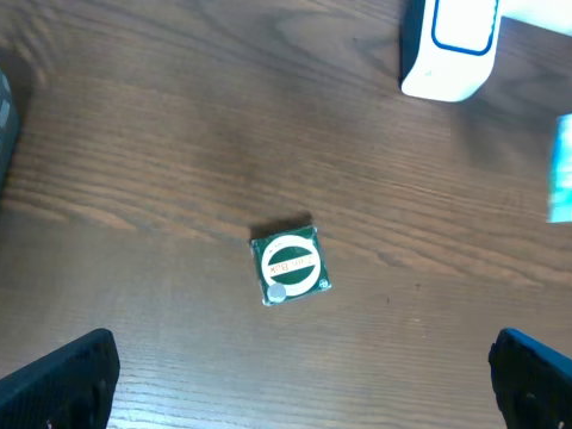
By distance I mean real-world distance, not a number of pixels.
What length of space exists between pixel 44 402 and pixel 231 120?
0.355 metres

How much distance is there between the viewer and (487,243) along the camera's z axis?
434 millimetres

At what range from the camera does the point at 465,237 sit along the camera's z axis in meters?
0.429

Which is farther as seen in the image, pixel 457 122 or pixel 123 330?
pixel 457 122

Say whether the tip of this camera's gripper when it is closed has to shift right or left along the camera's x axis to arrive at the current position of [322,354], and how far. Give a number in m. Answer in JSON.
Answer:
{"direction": "right", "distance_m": 0.033}

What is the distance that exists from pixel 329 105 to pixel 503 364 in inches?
14.93

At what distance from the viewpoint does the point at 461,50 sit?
39.8 cm

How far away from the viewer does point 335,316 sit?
386mm

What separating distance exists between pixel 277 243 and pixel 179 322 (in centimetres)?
11.5

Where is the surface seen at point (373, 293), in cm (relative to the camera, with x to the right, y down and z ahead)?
(9.1, 8.2, 39.8)

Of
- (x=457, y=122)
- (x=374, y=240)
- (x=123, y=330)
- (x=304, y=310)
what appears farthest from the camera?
(x=457, y=122)

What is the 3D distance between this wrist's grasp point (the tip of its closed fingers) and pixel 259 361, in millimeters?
291

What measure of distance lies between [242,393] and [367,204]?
22.5 cm

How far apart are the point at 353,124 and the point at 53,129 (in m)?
0.301

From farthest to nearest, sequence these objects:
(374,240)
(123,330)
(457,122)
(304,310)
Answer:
(457,122)
(374,240)
(304,310)
(123,330)

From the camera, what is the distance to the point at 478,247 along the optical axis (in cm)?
43.0

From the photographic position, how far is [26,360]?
0.332m

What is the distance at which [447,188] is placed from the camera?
0.437 meters

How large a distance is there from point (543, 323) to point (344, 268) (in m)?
0.247

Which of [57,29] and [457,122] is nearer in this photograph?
[57,29]

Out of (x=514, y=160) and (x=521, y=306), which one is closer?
(x=521, y=306)

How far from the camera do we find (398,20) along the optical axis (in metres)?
0.469

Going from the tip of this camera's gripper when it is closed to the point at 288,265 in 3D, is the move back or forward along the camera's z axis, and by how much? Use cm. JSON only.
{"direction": "forward", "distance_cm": 26.7}

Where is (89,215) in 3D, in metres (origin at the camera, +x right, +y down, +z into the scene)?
(-0.180, 0.001, 0.363)

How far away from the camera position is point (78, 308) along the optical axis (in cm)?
34.6

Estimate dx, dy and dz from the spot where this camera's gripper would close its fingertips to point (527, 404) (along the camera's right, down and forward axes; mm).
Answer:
(45, 4, -21)

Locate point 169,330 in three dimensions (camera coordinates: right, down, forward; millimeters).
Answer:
(-105, 106, 356)
